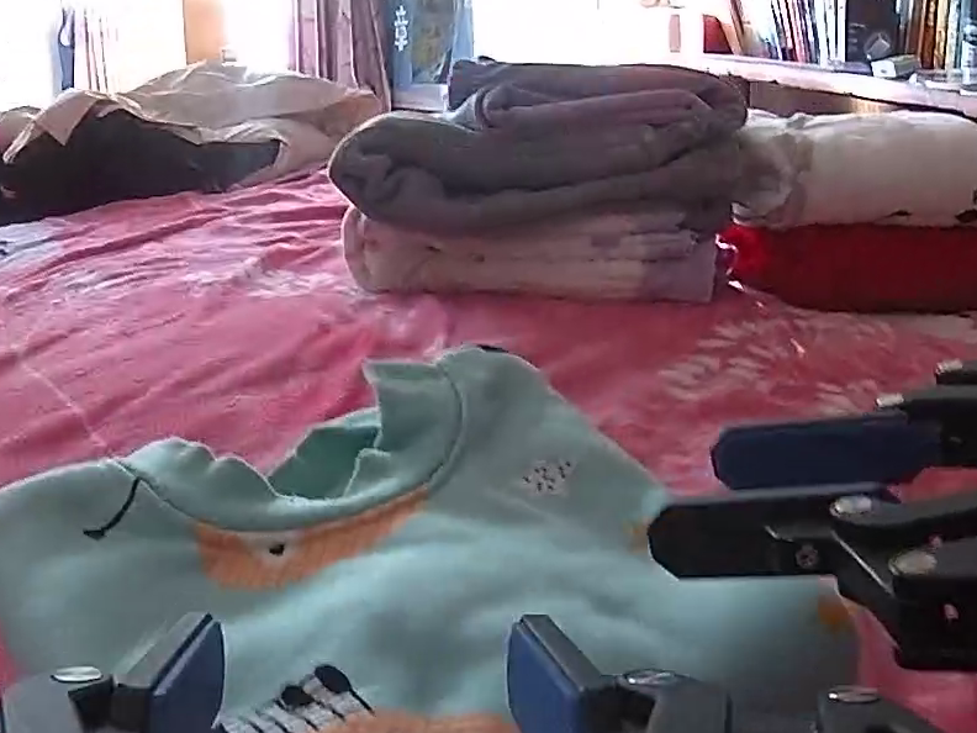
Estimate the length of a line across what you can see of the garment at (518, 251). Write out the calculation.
Physical span ~ 24.5 cm
Edge pixels: (343, 247), (715, 256)
Span in pixels = sqrt((715 - 343)**2 + (256 - 247)**2) = 372 px
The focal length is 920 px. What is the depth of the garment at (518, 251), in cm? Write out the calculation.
Distance = focal length * physical span / span in pixels = 920 * 24.5 / 372 = 60.6 cm
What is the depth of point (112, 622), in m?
0.21
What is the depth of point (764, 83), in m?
1.35
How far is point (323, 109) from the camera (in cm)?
116.5
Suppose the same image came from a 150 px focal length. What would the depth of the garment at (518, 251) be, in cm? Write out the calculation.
Distance = focal length * physical span / span in pixels = 150 * 24.5 / 372 = 9.9 cm
